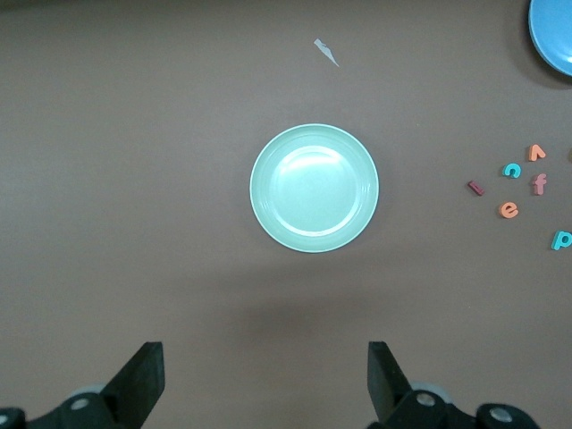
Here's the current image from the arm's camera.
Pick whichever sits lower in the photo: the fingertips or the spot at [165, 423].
The spot at [165, 423].
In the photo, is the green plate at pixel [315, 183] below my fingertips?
No.
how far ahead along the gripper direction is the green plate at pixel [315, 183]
39.3 centimeters.
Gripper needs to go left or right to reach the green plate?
Right.
